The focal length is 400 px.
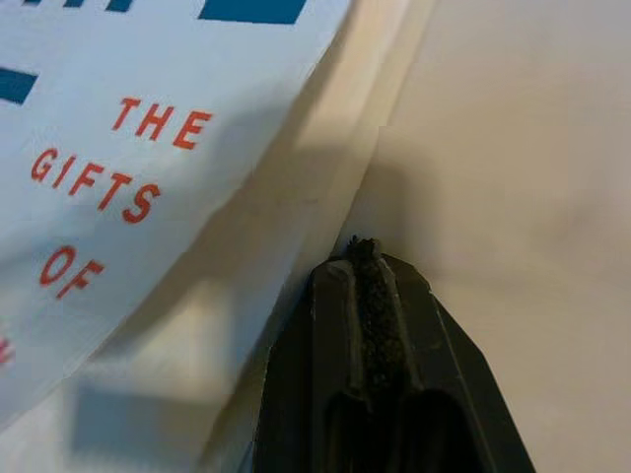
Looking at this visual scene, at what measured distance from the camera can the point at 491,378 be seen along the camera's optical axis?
64 millimetres

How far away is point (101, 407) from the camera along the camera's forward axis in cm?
8.9

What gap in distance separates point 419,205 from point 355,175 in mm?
18

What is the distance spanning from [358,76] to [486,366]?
6.9cm

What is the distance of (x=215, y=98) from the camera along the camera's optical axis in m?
0.091

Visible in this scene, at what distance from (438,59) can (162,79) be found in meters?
0.072

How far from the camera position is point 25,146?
0.101m

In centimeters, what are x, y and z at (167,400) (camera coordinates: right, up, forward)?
(-3.2, -3.6, 8.7)

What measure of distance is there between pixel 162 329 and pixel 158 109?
0.051 metres

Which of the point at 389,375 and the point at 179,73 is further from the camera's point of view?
the point at 179,73

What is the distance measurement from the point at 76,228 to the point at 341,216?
0.060 meters

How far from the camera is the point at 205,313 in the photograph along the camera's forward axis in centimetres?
8.7

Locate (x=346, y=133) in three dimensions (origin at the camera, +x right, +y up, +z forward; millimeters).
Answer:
(8, 23, 93)

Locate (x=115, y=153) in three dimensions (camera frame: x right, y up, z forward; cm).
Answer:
(-4.6, 1.8, 9.2)

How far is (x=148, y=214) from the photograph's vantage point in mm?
83

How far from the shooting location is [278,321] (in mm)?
86

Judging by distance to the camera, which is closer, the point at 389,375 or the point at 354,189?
the point at 389,375

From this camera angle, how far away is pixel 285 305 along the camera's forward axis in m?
0.087

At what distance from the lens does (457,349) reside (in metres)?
0.066

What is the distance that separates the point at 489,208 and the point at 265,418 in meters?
0.071
